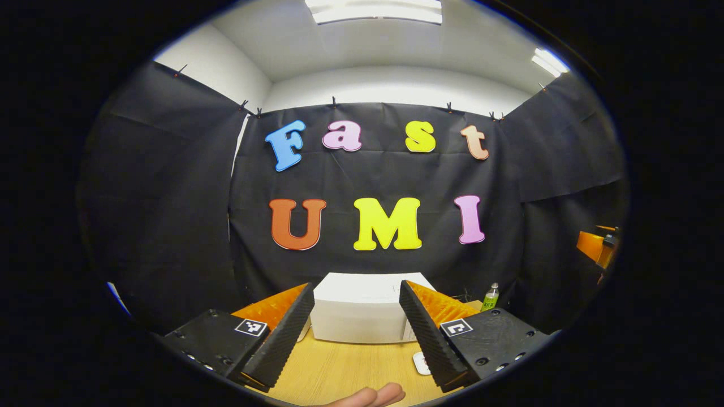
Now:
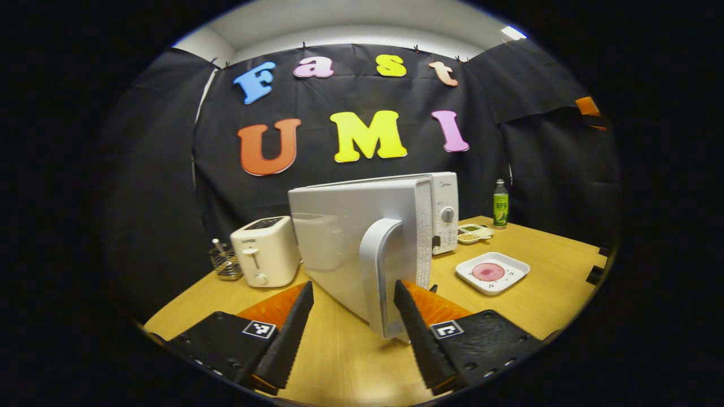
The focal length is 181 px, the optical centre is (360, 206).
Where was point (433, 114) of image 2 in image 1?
[456, 201]
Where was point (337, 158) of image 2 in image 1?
[356, 246]
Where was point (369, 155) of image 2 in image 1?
[385, 245]
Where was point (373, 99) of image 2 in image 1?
[398, 182]
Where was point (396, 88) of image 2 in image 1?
[422, 167]
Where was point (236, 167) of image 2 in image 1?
[267, 235]
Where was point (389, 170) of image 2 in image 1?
[403, 260]
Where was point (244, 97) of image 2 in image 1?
[275, 162]
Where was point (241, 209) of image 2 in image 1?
[269, 271]
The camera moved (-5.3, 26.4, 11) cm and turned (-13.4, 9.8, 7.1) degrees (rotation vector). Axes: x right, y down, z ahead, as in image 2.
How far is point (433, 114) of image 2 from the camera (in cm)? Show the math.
Same point in image 1: (456, 201)
Lens distortion: too large to triangulate
Estimated depth ~ 79.9 cm
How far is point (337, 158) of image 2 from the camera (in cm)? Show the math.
Same point in image 1: (356, 246)
Lens distortion: too large to triangulate
Estimated depth ~ 77.3 cm
